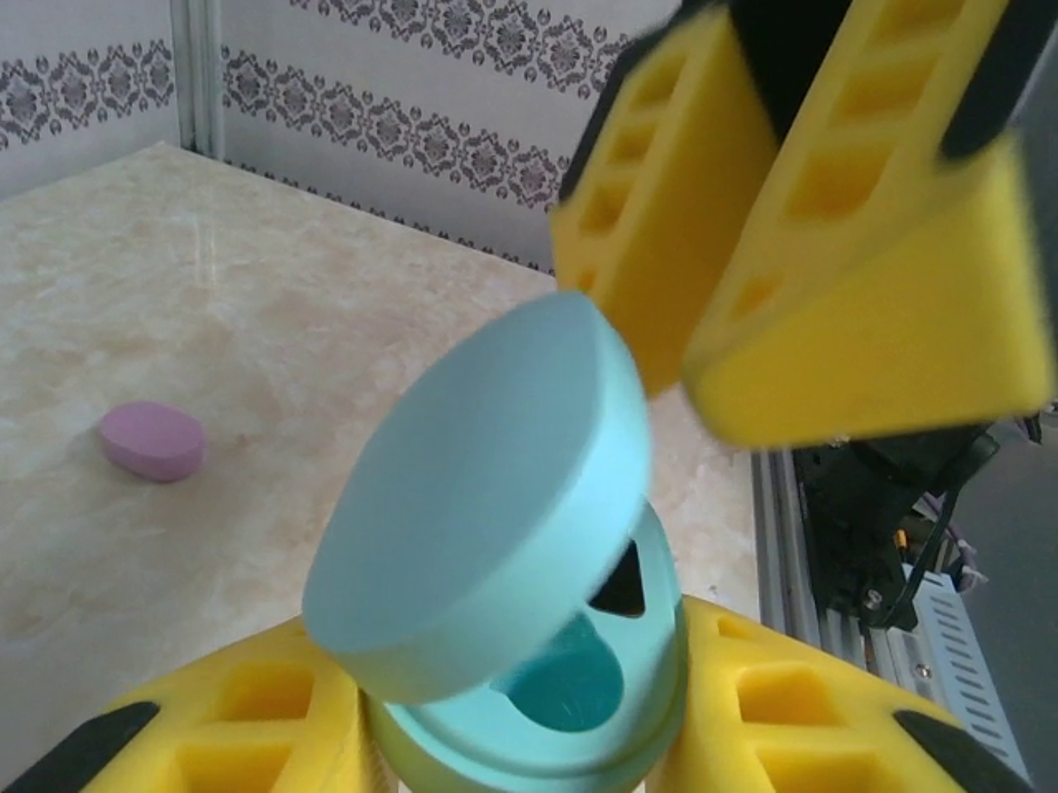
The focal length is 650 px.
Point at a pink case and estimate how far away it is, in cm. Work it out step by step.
Position in the image: (151, 443)
Edge pixels: (100, 425), (202, 456)
Apparent span = sqrt((202 - 100)^2 + (456 - 425)^2) = 107 px
Real span ≈ 6.0 cm
Distance = focal length * real span / apparent span = 650 * 6.0 / 107 = 36.4 cm
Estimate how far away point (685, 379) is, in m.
0.079
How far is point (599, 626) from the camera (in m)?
0.074
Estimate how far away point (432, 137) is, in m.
0.749
